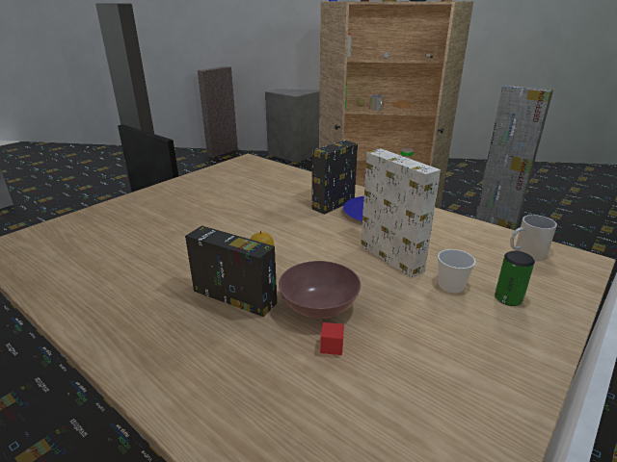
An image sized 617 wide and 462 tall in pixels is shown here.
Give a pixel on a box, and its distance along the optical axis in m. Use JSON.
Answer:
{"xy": [232, 269], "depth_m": 0.987}

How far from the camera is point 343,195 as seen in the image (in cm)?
152.7

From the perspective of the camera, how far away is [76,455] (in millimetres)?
1362

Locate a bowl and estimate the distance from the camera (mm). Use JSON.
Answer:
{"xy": [319, 288], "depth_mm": 1089}

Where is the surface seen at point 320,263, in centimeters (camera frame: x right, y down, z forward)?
(3.1, 8.2, 109.5)

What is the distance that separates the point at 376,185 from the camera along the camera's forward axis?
1.157 meters

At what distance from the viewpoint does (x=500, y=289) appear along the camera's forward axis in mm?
1040

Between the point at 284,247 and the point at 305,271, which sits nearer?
the point at 305,271

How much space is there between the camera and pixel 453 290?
108.3 cm

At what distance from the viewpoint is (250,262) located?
94.8 cm

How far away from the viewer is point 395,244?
116.0 cm

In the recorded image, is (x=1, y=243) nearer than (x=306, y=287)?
No

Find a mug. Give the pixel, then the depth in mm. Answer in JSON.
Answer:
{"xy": [534, 236], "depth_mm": 1190}

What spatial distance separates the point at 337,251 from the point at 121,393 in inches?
26.69

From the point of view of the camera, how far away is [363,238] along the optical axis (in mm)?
1266

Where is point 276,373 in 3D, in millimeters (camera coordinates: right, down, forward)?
(-64, 284, 854)

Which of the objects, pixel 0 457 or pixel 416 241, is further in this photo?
pixel 0 457

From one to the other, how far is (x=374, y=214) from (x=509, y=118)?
1.444 m

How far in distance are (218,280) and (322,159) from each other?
1.881 ft

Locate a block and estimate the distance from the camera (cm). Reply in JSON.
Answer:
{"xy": [332, 339], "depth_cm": 88.0}

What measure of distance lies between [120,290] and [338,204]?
76.7 cm
